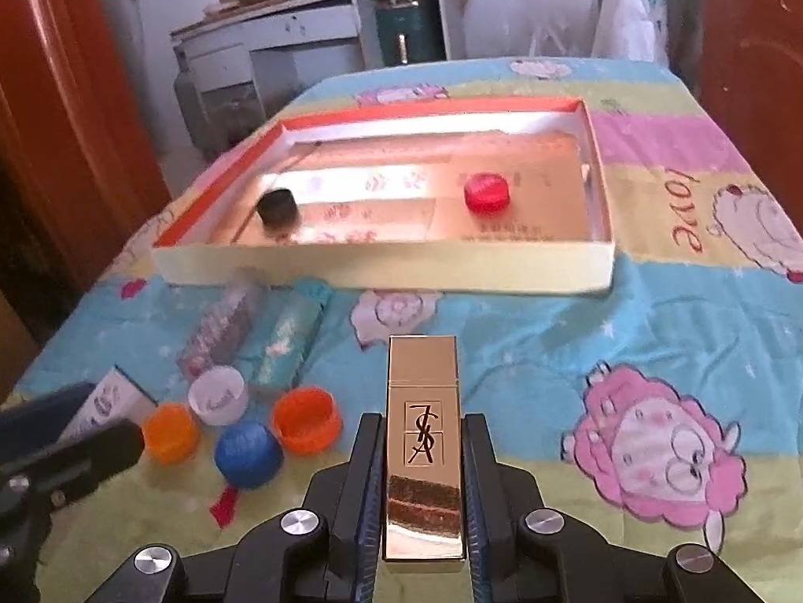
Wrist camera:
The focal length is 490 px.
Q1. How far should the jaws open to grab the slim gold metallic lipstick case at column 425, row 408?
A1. ~1.7cm.

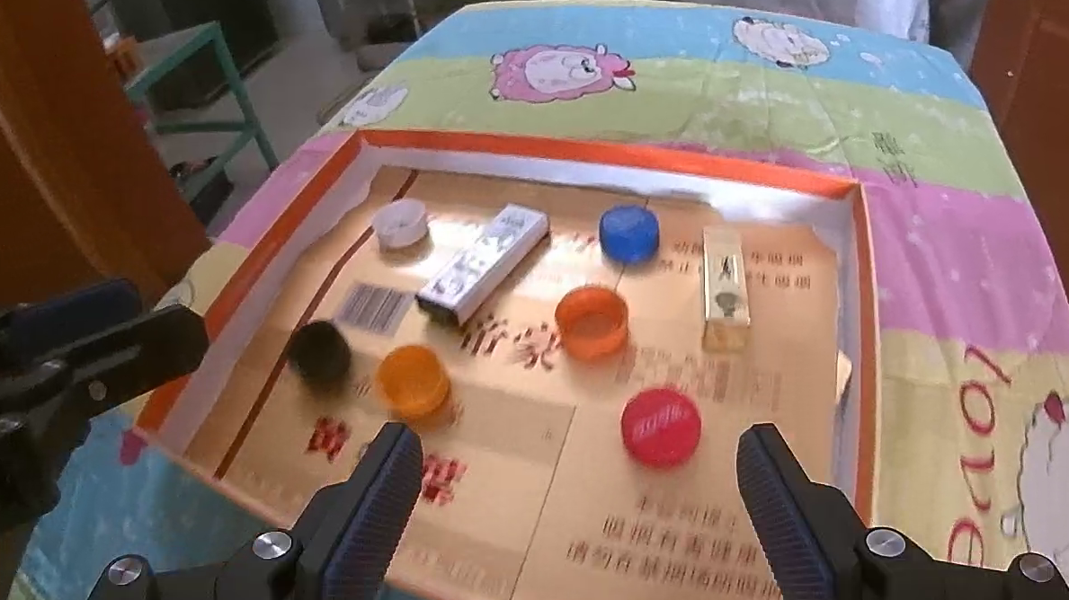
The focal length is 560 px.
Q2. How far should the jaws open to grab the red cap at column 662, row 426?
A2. ~2.9cm.

